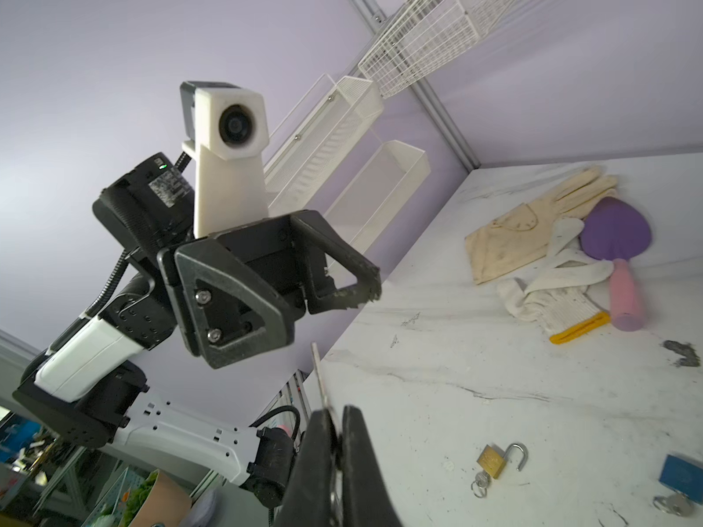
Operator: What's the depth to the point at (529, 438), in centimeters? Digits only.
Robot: 37.0
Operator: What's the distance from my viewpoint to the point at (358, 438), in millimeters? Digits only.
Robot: 79
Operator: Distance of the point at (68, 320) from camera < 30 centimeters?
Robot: no
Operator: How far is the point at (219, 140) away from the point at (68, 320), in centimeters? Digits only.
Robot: 72.3
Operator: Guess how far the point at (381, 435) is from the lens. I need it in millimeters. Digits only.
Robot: 510
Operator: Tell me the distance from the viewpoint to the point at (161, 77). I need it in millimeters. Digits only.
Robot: 566
